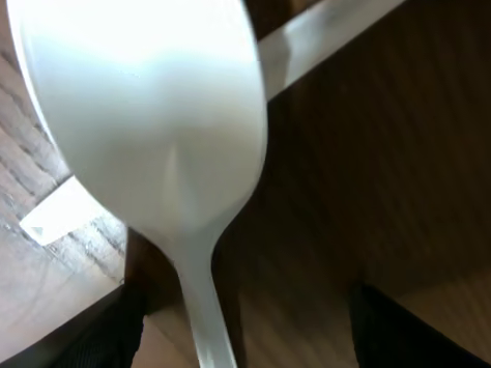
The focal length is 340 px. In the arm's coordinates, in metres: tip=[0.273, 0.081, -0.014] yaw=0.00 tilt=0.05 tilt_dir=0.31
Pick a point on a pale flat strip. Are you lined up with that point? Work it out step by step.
Pale flat strip: pixel (324, 32)
Where the gripper would land: (239, 300)
Error right in the picture ≈ 0.015 m
Error up in the picture ≈ 0.070 m
Picture right, in the arm's axes = (cos(yaw), sin(yaw)) = (cos(0.00), sin(0.00)) = (1.000, 0.000)
Picture up, in the arm's axes = (-sin(yaw), cos(yaw)) = (0.000, 1.000)
Move = error right × picture right + error up × picture up = 0.015 × (1.000, 0.000) + 0.070 × (0.000, 1.000) = (0.015, 0.070) m
Target = tip + move = (0.273, 0.081) + (0.015, 0.070) = (0.288, 0.151) m
Distance to move = √(0.015² + 0.070²) = 0.072 m
Lined up (within 0.02 m)? 0.072 ≥ 0.02, so no
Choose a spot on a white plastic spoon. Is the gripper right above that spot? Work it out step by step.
White plastic spoon: pixel (152, 130)
Where the gripper would land: (239, 300)
Error right in the picture ≈ -0.017 m
Error up in the picture ≈ 0.054 m
Picture right, in the arm's axes = (cos(yaw), sin(yaw)) = (cos(0.00), sin(0.00)) = (1.000, 0.000)
Picture up, in the arm's axes = (-sin(yaw), cos(yaw)) = (0.000, 1.000)
Move = error right × picture right + error up × picture up = -0.017 × (1.000, 0.000) + 0.054 × (0.000, 1.000) = (-0.017, 0.054) m
Target = tip + move = (0.273, 0.081) + (-0.017, 0.054) = (0.256, 0.135) m
Distance to move = √((-0.017)² + 0.054²) = 0.057 m
Lined up (within 0.02 m)? 0.057 ≥ 0.02, so no
